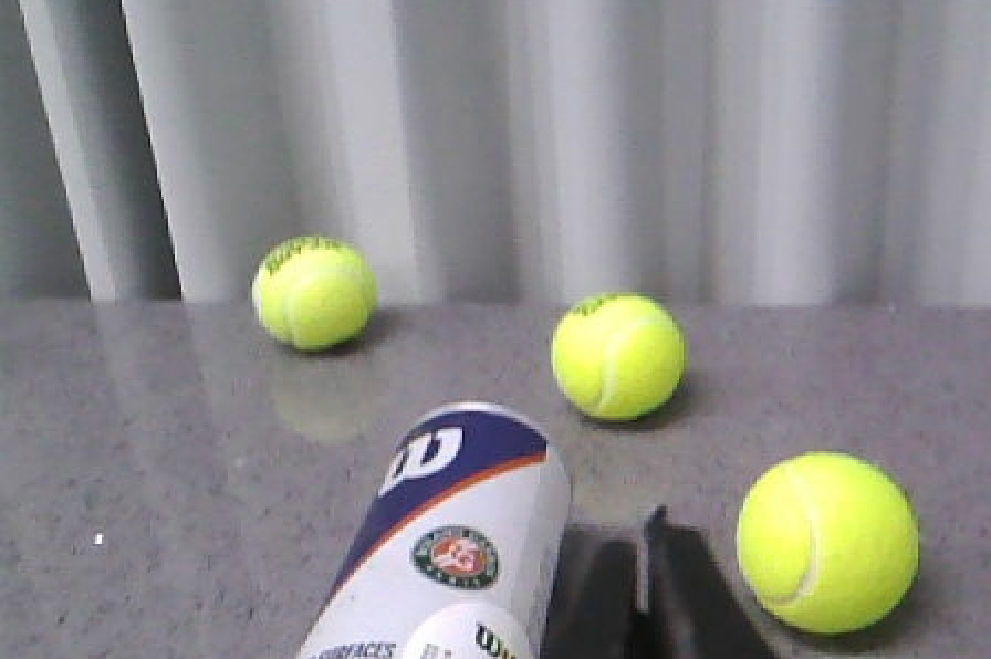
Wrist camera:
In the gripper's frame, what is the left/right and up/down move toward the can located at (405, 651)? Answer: left by 0.068 m and down by 0.126 m
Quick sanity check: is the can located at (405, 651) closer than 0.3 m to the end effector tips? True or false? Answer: true
